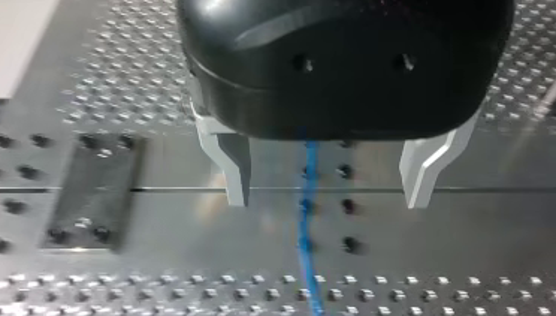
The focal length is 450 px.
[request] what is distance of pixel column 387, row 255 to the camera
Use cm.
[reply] 30.1 cm.
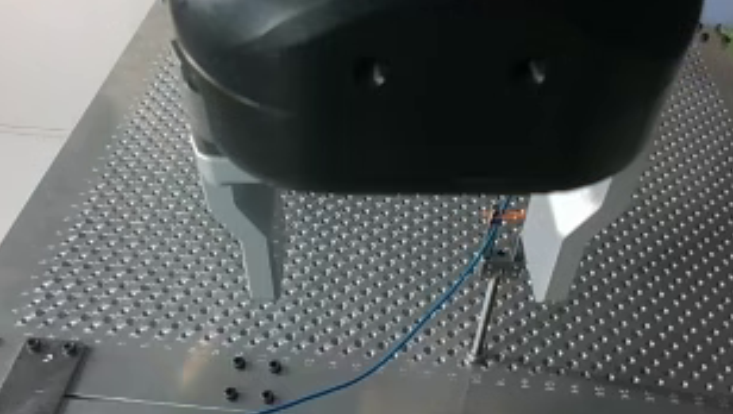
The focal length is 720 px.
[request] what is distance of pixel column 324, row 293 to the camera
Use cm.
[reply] 65.7 cm.
